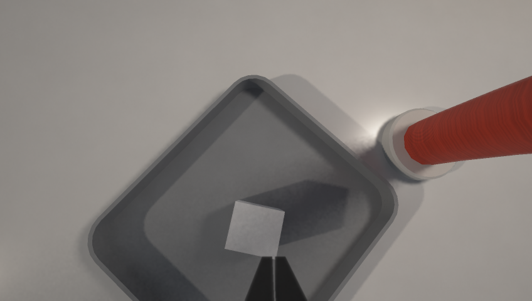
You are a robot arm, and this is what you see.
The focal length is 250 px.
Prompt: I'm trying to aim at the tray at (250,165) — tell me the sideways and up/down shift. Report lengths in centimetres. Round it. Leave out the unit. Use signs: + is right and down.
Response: -2, -2

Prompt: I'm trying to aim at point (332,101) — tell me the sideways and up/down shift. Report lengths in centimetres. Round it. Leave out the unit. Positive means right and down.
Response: +8, -10

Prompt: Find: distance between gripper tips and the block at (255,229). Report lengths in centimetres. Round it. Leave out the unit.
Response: 14

